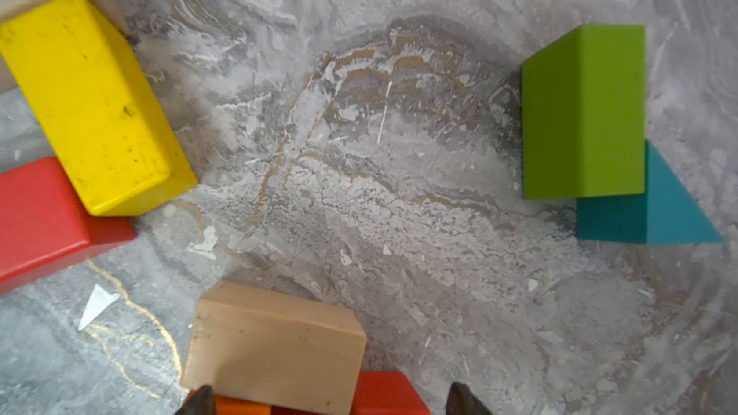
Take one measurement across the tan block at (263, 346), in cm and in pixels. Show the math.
True size ≈ 6.1 cm
Edge pixels: (192, 331), (360, 367)
Apparent size = √((360 - 192)² + (367 - 331)²) = 172 px
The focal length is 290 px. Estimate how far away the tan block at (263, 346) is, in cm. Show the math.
Distance from the camera = focal length · true size / apparent size = 290 · 6.1 / 172 = 10.3 cm
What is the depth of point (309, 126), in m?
0.127
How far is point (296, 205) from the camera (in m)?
0.128
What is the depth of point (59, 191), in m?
0.090
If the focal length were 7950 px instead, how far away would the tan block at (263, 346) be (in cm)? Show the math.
Distance from the camera = focal length · true size / apparent size = 7950 · 6.1 / 172 = 281.9 cm
